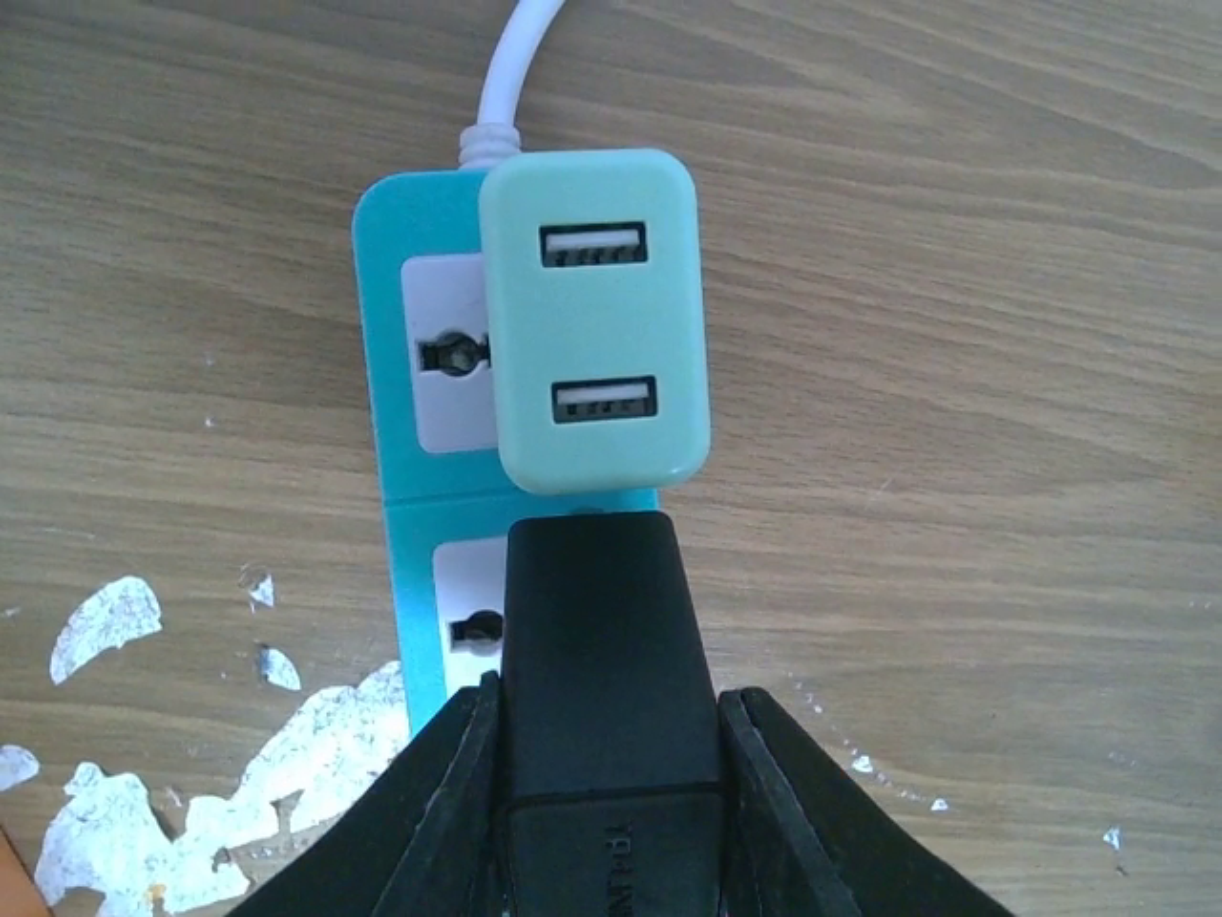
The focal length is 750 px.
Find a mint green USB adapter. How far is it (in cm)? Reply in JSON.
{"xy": [587, 230], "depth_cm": 8.4}
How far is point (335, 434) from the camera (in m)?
0.155
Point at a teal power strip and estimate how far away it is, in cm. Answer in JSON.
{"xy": [455, 497], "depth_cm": 12.2}
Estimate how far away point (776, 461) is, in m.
0.166
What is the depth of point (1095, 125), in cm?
16.7
